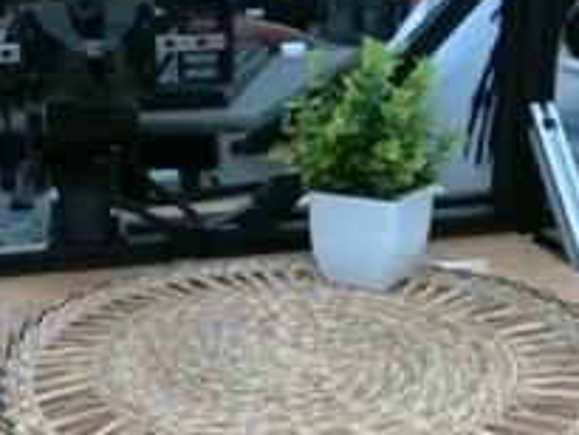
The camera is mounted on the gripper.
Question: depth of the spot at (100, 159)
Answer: It's roughly 0.734 metres from the lens.

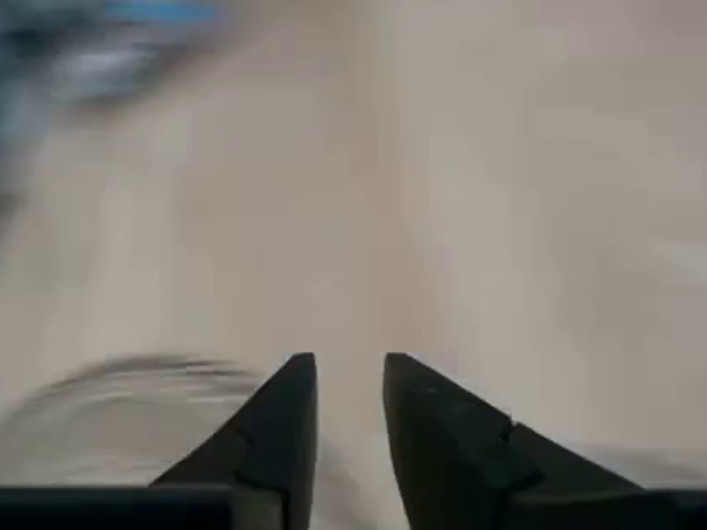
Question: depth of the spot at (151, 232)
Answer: It's roughly 0.423 metres from the lens.

